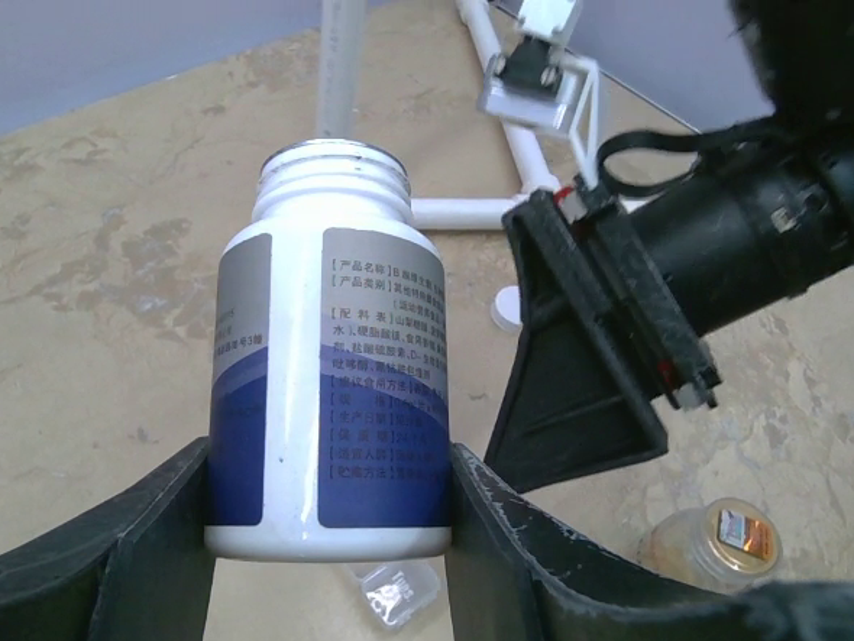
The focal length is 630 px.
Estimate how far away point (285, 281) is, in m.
0.119
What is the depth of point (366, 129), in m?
0.604
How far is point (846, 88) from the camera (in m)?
0.181
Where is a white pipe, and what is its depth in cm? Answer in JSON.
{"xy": [340, 90], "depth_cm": 40.8}
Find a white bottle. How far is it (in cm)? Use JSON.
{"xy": [327, 463], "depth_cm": 11.0}
